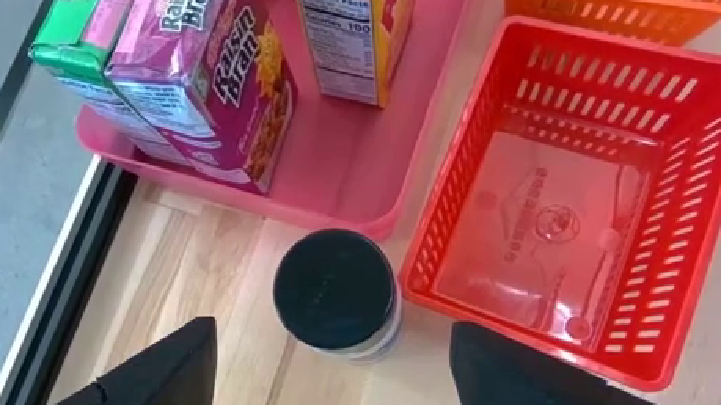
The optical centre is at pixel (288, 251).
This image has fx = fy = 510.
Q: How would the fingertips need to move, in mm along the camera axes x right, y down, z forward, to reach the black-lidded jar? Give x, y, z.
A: (8, -1, 73)
